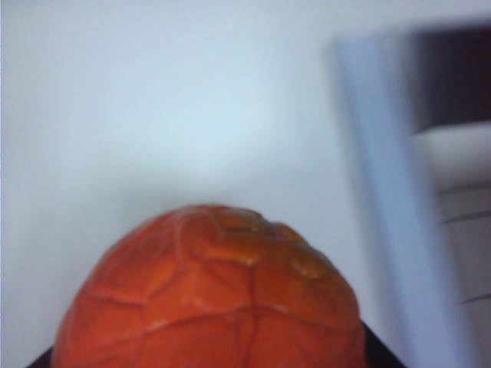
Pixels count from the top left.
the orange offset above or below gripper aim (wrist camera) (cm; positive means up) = 3.3
